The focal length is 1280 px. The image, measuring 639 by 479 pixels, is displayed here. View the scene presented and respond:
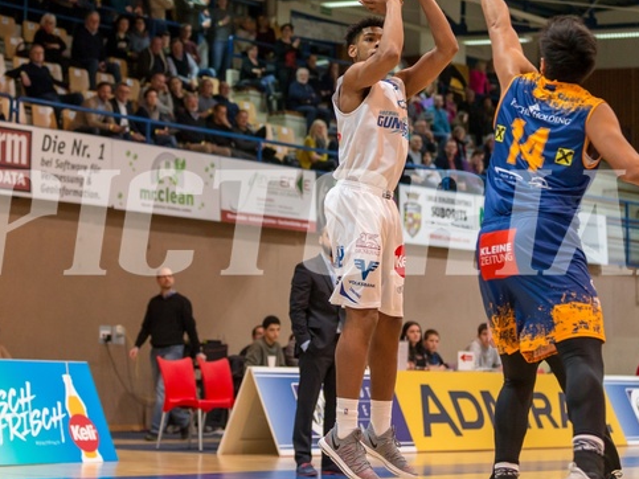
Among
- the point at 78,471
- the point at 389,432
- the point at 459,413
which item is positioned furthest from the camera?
the point at 459,413

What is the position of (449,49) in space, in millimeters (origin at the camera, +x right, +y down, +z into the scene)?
(691, -1012, 6810)

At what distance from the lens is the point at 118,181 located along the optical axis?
707 inches

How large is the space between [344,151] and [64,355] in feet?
39.3

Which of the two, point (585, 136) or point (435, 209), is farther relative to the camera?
point (435, 209)

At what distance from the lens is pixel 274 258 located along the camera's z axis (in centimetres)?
2062

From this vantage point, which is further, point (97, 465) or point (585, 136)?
point (97, 465)

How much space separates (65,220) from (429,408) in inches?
235

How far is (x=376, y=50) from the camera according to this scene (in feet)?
21.8

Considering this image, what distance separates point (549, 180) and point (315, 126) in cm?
1673

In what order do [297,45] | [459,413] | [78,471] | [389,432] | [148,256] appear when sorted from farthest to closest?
1. [297,45]
2. [148,256]
3. [459,413]
4. [78,471]
5. [389,432]

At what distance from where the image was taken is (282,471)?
11.3 m

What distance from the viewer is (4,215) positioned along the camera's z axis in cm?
1709

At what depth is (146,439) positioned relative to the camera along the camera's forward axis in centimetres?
1673

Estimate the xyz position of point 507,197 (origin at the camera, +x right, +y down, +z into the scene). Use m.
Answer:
(0.85, -0.19, 5.80)

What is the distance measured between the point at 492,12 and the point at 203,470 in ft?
20.4

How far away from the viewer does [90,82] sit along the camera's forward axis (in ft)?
67.2

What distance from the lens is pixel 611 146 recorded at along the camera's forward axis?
5.45 m

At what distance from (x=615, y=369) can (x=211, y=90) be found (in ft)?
36.3

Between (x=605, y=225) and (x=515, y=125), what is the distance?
20054 millimetres

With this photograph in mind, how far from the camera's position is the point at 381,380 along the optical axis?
6837 mm

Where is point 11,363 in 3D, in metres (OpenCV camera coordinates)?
(-2.85, 1.14, 11.92)

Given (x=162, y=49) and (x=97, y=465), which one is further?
(x=162, y=49)
